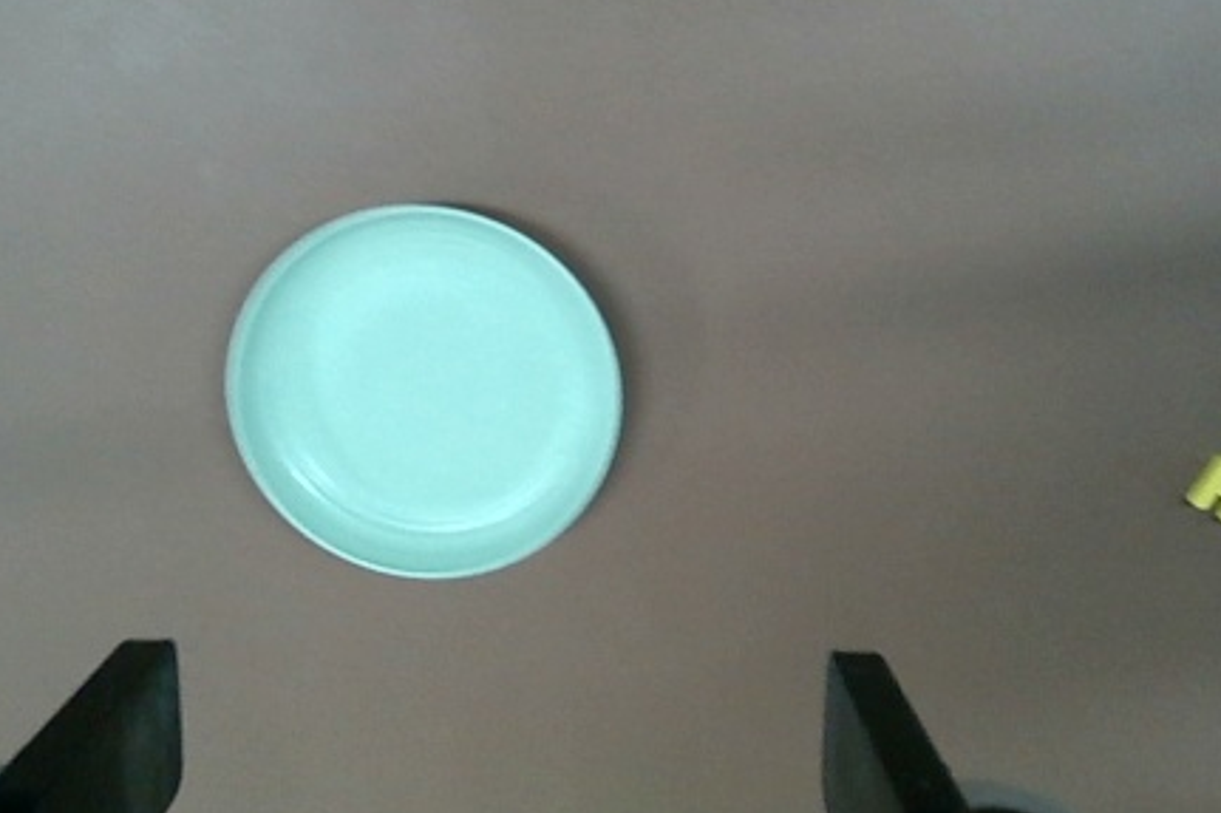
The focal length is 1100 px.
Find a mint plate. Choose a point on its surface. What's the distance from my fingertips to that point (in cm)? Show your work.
Where the fingertips would meet: at (503, 704), depth: about 16.4 cm
Mint plate: at (426, 392), depth: about 58.2 cm
Forward = object depth - fingertip depth = 58.2 - 16.4 = 41.8 cm
Right of the fingertips: about -6.7 cm
Down from the fingertips: about -0.8 cm
Straight-line distance = sqrt(forward^2 + right^2 + down^2) = sqrt(41.8^2 + (-6.7)^2 + (-0.8)^2) = 42.3 cm
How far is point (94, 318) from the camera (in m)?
0.578
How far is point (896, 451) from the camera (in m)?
0.590
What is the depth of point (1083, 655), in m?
0.615
